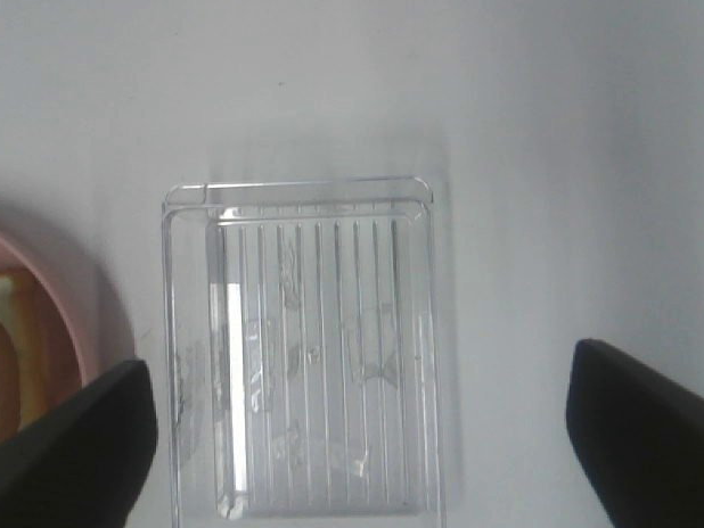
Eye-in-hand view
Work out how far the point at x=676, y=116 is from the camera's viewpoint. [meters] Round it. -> 0.32 meters
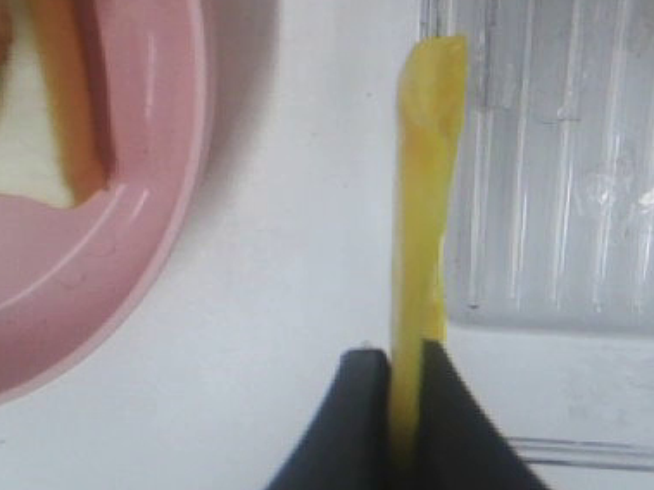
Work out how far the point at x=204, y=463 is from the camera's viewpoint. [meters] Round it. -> 0.28 meters
